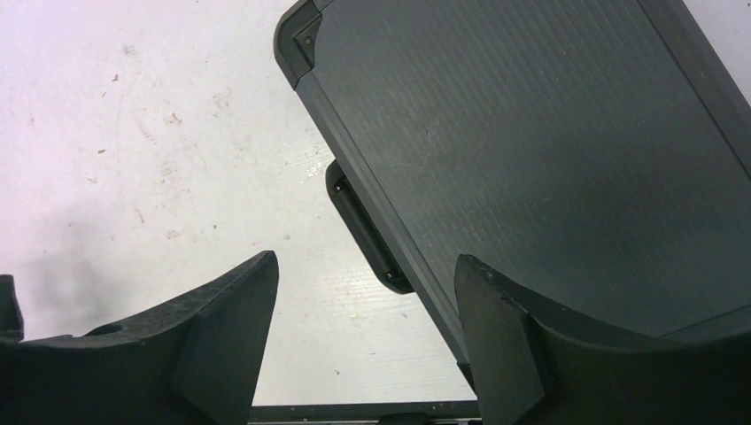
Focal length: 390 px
Q: How big is the gap between the gripper tips and the closed black case at (x=549, y=150) in metres? Answer in JSON.
A: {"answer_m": 0.146}
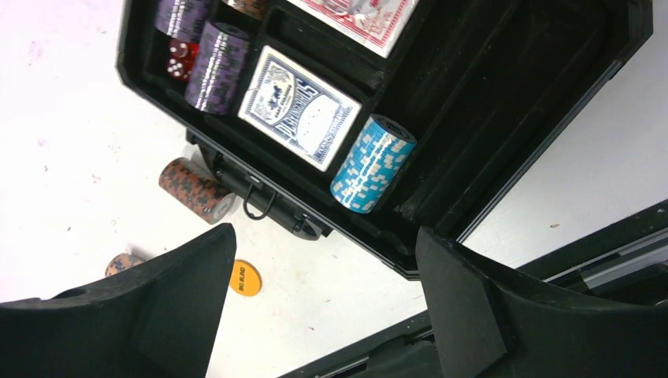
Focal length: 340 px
Q: How big is the gap between the gripper tips and the blue card deck at (x=300, y=106) in metres? Answer in JSON.
A: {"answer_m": 0.149}
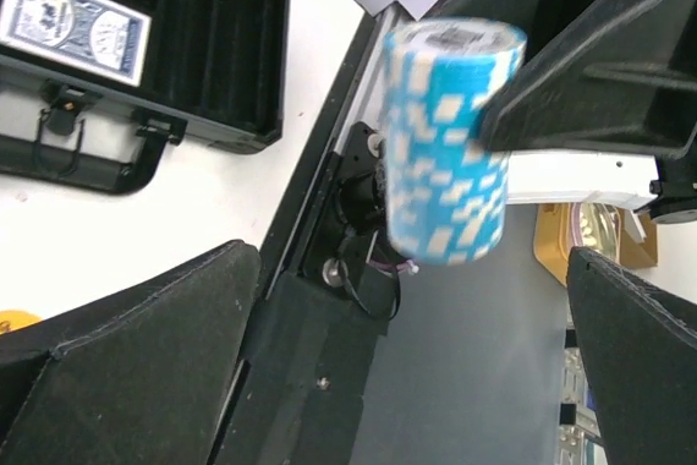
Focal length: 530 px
Q: How big is the gap between the gripper tips and the case handle at (x=34, y=152) in metres? Answer in JSON.
A: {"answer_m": 0.331}
